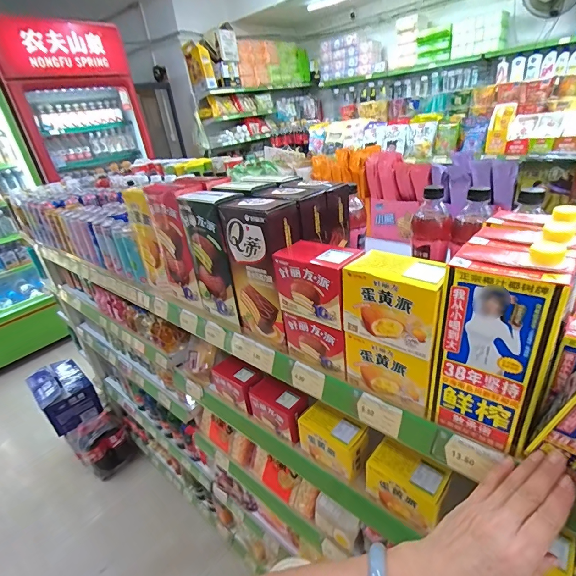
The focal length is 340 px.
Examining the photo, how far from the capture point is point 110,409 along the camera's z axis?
1.804m

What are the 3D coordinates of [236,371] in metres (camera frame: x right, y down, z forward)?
(-0.112, 0.182, 0.755)

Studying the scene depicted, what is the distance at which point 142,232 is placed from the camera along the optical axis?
29.65 inches

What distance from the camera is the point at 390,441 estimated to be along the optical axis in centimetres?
55.7

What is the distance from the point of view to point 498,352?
320mm

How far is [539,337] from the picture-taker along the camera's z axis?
290mm

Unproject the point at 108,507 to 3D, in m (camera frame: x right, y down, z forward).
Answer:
(-0.872, 1.066, 1.672)

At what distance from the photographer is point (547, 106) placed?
1.856m

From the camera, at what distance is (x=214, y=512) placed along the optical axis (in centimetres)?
136.8

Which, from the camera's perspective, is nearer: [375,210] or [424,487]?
[424,487]

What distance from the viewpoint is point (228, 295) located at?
58.6 cm

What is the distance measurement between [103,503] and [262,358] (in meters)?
1.689

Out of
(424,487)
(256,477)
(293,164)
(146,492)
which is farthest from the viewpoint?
(146,492)

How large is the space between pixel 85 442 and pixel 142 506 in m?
0.407

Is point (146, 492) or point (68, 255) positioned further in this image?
point (146, 492)

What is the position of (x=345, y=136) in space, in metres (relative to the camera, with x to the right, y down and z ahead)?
(0.404, -1.060, 2.420)

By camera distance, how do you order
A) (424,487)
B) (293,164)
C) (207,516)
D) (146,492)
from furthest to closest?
1. (146,492)
2. (207,516)
3. (293,164)
4. (424,487)

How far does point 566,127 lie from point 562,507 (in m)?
2.009

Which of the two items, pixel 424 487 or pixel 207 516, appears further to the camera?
pixel 207 516

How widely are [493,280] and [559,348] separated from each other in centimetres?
9.8

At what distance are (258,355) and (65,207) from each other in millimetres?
1043

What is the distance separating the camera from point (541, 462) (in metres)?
0.312

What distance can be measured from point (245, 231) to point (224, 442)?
28.19 inches
